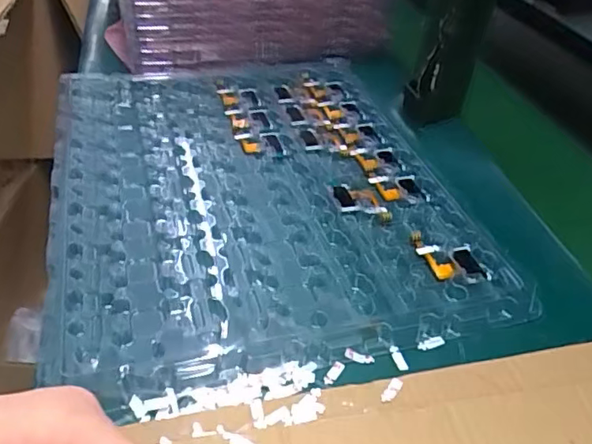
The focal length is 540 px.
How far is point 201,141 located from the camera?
0.49 m

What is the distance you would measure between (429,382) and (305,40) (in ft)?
1.46

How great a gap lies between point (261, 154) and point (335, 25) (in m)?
0.24

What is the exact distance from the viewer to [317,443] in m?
0.27

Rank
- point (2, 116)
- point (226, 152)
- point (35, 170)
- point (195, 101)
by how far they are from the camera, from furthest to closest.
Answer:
point (35, 170) > point (2, 116) > point (195, 101) > point (226, 152)

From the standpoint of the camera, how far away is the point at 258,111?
53.2cm

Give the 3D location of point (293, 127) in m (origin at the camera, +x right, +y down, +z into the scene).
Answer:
(-0.003, -0.088, 0.507)

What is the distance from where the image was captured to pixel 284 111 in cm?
52.8

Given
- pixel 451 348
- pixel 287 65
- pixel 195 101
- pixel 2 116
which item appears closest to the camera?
pixel 451 348

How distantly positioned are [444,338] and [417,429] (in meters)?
0.07

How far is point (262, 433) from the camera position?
0.896 ft

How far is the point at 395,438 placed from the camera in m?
0.27

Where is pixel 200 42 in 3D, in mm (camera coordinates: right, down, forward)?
(-103, -194, 585)

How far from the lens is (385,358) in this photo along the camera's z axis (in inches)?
12.61

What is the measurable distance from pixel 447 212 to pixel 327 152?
0.12 m

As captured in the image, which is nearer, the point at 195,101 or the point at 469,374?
the point at 469,374

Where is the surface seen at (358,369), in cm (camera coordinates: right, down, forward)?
(3.6, 8.5, 31.4)

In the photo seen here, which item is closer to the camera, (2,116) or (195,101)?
(195,101)

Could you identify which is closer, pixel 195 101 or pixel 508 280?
pixel 508 280

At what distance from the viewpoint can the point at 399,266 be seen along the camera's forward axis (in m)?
0.38

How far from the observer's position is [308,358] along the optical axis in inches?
12.42

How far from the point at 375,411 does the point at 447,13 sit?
33.2 centimetres

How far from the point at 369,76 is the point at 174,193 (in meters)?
0.30
